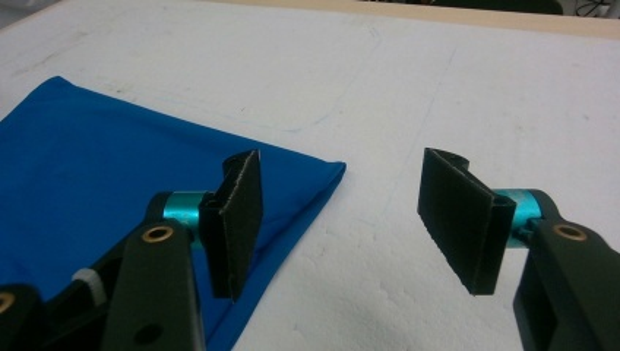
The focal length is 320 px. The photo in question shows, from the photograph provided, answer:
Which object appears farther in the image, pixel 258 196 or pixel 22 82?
pixel 22 82

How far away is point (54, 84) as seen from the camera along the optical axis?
338 millimetres

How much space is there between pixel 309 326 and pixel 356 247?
4.9cm

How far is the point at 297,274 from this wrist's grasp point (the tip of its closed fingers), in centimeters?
7.9

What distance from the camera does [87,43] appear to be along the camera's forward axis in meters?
0.434

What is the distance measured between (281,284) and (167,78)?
10.54 inches

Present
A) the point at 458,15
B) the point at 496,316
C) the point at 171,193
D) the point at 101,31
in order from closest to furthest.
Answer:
the point at 171,193
the point at 496,316
the point at 458,15
the point at 101,31

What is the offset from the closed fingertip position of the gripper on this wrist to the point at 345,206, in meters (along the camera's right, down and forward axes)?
(0.014, 0.013, 0.086)

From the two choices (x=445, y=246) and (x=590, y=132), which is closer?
(x=445, y=246)

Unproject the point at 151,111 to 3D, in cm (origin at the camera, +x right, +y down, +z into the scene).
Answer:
(-14.6, -5.8, 29.2)

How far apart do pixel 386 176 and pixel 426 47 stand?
0.165 metres

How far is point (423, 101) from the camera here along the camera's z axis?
0.252 m

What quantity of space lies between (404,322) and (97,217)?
0.679ft

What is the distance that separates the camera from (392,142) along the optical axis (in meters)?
0.228

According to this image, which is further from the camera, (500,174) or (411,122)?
(411,122)

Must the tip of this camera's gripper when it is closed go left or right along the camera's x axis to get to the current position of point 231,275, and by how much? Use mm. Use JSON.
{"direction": "left", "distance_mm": 28}

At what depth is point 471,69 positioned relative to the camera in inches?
10.60

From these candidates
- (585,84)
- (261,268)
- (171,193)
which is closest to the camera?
(171,193)

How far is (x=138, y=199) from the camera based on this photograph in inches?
8.70

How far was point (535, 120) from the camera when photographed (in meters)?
0.221

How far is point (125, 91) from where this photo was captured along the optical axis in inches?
13.05

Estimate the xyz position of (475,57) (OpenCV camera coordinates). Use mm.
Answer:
(147, -104, 280)

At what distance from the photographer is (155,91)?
0.322 metres

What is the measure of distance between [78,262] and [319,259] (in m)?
0.151

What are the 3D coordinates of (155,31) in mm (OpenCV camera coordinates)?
(-207, -194, 426)

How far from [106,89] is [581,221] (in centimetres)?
42.1

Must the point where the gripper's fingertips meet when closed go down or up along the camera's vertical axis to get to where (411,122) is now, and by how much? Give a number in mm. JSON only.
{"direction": "up", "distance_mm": 46}
